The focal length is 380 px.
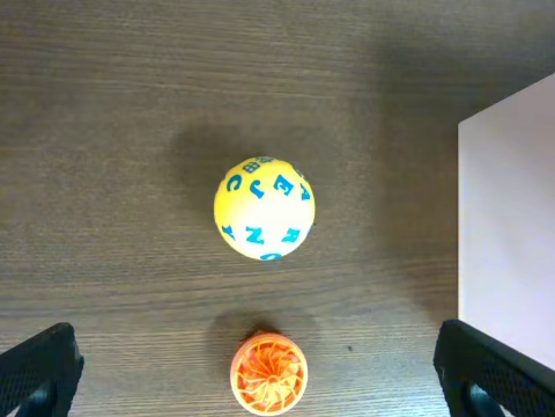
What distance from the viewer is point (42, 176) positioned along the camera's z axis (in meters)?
0.263

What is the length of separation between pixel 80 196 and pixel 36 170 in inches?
1.44

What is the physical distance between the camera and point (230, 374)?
248 millimetres

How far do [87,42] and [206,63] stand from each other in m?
0.092

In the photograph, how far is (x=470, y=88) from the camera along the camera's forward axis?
0.325 m

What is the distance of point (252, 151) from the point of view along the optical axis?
0.289 m

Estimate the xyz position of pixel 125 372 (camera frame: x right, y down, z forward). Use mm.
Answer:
(-106, 114, 256)

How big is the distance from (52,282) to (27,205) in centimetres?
5.8

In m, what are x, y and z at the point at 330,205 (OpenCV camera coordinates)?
(0.040, -0.002, 0.294)

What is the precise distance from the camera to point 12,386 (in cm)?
6.9

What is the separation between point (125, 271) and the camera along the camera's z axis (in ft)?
0.867

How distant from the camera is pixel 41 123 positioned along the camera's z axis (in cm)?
26.7

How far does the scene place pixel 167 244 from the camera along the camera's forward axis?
0.890ft

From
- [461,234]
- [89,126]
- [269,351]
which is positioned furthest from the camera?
[461,234]

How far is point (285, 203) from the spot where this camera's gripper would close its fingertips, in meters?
0.133

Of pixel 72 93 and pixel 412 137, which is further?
pixel 412 137

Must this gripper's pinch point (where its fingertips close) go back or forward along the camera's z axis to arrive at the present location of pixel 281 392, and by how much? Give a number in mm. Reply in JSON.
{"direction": "forward", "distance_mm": 150}

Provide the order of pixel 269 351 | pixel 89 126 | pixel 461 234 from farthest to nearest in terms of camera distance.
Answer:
pixel 461 234, pixel 89 126, pixel 269 351

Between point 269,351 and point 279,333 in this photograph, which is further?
point 279,333

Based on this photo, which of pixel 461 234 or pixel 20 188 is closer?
pixel 20 188

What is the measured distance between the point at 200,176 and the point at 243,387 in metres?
0.150

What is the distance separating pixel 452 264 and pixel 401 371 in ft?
0.302

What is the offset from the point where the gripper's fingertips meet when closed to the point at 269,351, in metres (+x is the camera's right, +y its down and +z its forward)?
(0.000, 0.061, 0.154)

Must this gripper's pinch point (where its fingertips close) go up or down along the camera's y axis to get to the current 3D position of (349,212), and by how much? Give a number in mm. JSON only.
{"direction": "up", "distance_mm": 31}

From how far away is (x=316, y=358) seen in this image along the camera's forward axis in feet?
0.912

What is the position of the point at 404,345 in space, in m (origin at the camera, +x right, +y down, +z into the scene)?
(0.096, 0.105, 0.290)

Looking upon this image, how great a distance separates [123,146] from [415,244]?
9.35 inches
